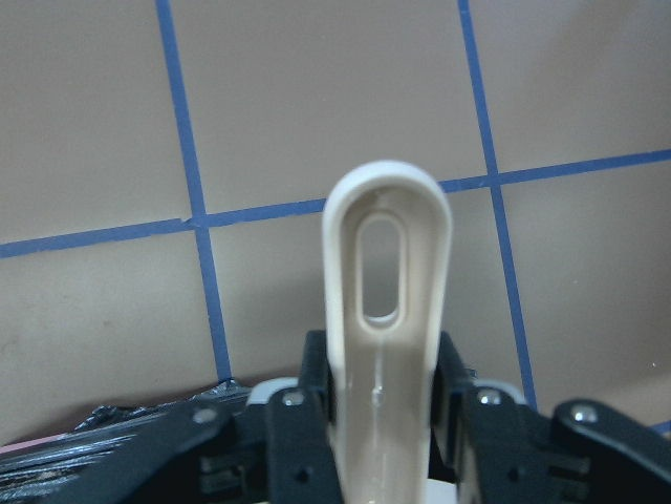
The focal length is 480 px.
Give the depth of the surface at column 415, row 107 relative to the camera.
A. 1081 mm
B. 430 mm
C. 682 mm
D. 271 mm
B
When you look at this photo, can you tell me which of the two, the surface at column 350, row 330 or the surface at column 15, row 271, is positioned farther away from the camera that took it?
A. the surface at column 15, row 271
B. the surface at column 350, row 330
A
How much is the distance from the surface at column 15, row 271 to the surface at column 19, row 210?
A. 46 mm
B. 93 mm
A
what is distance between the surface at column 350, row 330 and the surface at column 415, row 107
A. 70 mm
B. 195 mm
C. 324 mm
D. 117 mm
C
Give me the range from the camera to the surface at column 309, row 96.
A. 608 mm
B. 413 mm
B
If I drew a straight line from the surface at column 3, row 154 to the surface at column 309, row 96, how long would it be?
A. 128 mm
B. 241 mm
B
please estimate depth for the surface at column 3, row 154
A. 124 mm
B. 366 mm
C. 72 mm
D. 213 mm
B
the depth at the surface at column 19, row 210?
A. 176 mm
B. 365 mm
B
